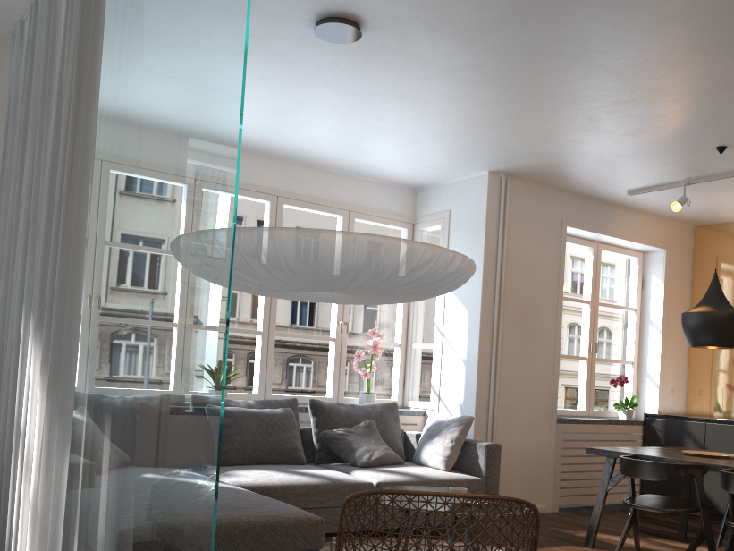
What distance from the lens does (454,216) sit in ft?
22.2

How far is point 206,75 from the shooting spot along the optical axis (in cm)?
227

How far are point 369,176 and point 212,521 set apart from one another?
5.20 meters

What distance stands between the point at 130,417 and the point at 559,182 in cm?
496

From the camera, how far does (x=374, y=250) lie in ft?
10.6

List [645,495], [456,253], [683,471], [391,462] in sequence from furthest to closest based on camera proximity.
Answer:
1. [391,462]
2. [645,495]
3. [683,471]
4. [456,253]

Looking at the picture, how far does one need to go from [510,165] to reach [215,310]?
458 cm

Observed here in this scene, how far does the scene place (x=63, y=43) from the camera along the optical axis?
333cm

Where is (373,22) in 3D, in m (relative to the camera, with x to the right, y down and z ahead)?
(0.03, -1.22, 3.98)

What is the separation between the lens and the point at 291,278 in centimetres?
341

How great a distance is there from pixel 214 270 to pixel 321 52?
2.58 m

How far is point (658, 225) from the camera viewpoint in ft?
25.3

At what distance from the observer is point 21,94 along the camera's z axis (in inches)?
156

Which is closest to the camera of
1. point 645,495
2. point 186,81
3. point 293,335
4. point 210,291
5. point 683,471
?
point 210,291

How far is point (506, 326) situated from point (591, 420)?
4.41ft

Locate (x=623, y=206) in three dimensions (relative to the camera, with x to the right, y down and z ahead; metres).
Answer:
(2.37, -0.64, 7.36)

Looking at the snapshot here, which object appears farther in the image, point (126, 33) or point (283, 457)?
point (283, 457)

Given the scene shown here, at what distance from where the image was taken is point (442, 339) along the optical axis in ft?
21.9

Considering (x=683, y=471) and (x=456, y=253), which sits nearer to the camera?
(x=456, y=253)

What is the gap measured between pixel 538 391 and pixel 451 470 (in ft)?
4.24

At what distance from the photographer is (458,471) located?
5625 mm

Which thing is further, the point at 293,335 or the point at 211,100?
the point at 293,335

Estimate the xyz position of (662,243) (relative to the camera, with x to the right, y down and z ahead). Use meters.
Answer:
(2.87, -0.31, 7.70)
